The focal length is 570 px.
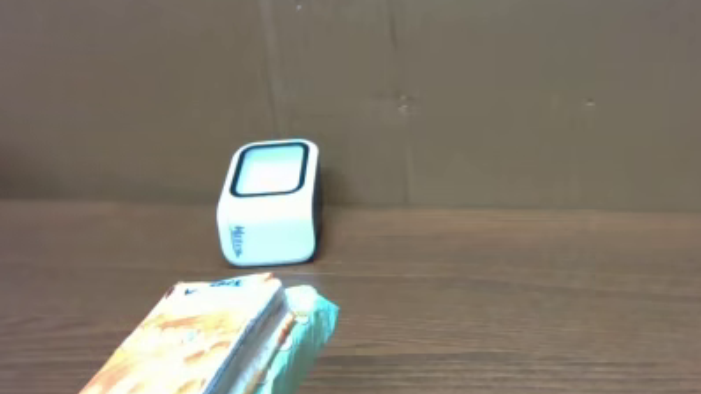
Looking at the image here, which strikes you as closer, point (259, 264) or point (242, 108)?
point (259, 264)

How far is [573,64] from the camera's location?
0.54 metres

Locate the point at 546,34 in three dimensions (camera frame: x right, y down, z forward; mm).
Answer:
(189, -156, 539)

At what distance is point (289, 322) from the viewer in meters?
0.25

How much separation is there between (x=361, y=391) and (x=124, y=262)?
33.6cm

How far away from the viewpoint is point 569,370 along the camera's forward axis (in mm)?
359

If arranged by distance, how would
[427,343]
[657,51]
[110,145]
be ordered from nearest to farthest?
[427,343]
[657,51]
[110,145]

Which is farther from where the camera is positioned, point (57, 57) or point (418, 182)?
point (57, 57)

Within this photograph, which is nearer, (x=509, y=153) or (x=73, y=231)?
(x=509, y=153)

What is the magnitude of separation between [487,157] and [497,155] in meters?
0.01

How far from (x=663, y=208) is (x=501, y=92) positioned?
0.21 metres

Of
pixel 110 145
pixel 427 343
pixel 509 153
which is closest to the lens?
pixel 427 343

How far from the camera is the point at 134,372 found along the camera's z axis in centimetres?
21.2

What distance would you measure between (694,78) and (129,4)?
598 mm

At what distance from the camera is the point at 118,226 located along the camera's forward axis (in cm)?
70.2

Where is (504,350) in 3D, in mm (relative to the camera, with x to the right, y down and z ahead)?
(110, 109, 389)

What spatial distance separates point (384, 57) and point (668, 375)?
0.41 metres

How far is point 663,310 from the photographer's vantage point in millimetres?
406

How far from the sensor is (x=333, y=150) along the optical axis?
26.13 inches

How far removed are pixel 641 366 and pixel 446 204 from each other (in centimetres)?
31.9

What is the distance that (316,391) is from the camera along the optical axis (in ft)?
1.24

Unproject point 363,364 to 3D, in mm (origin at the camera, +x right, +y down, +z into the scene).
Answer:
(10, 118, 397)

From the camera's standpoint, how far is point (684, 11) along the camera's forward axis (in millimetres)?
490
